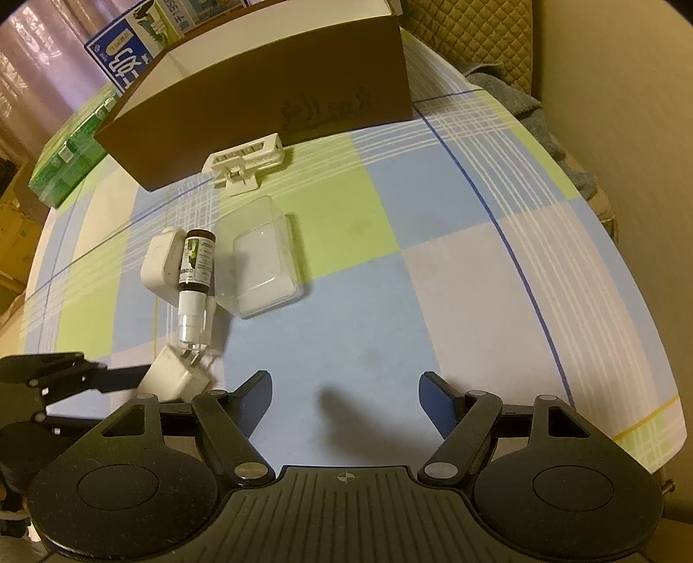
Question: Find the depth of the spot at (377, 551). [m]
Answer: 0.038 m

Question: Depth difference? the spot at (185, 210) vs. the spot at (400, 106). [m]
Answer: 0.046 m

Question: How far back from the lens is the spot at (298, 254)? [m]
Answer: 0.238 m

Question: What is the true 3D distance from the spot at (125, 296) to the spot at (377, 551)? [m]
Answer: 0.332 m

Question: Between the spot at (125, 296) and the spot at (298, 447), which is at greater depth?
Answer: the spot at (125, 296)

